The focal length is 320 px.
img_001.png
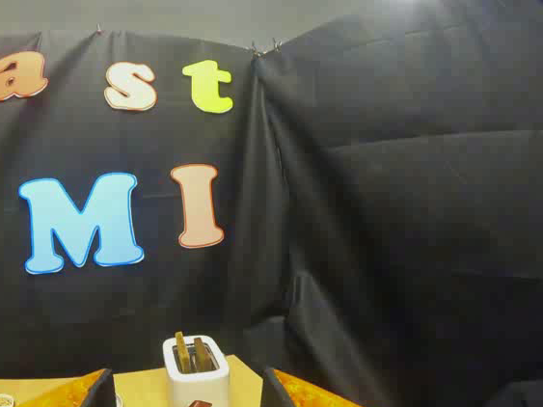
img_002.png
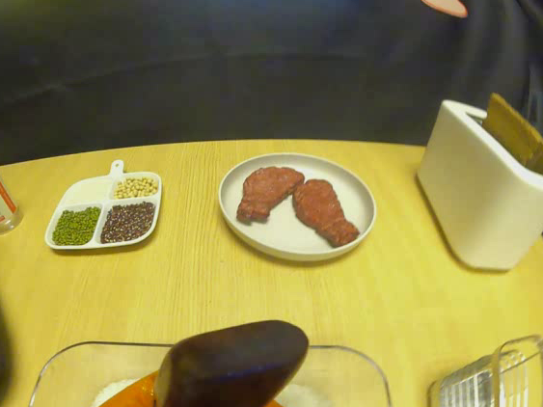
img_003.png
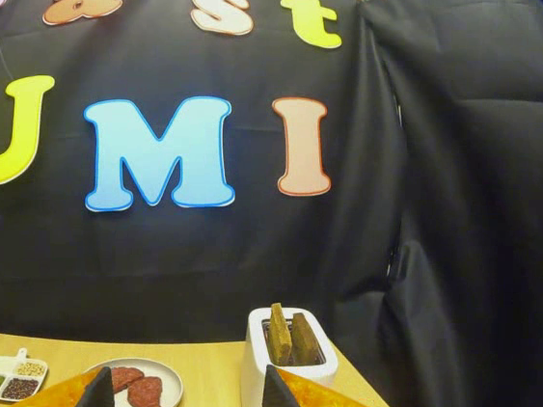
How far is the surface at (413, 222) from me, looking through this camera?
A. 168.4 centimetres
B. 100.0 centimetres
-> B. 100.0 centimetres
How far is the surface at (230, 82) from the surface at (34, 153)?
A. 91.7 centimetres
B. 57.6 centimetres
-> B. 57.6 centimetres
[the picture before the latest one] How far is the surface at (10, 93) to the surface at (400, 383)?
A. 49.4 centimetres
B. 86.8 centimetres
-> B. 86.8 centimetres
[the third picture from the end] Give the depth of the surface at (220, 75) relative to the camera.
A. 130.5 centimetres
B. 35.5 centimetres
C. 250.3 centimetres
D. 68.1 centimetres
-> A. 130.5 centimetres
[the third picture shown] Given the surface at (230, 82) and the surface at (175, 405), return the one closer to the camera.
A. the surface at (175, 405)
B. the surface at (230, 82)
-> A. the surface at (175, 405)
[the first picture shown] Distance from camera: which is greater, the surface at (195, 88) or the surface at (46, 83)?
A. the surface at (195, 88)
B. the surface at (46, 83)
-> A. the surface at (195, 88)
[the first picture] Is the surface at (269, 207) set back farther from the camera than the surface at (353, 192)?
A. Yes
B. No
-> A. Yes
